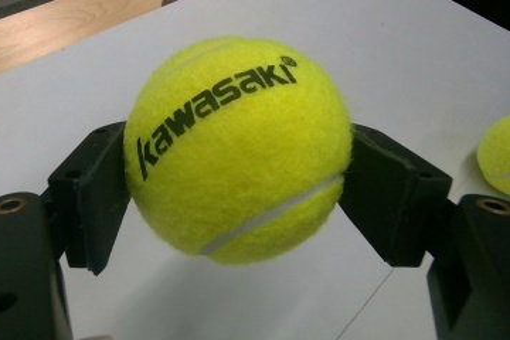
The yellow tennis ball measures 53 millimetres across.
From where the picture was taken, the yellow tennis ball is about 60 millimetres away.
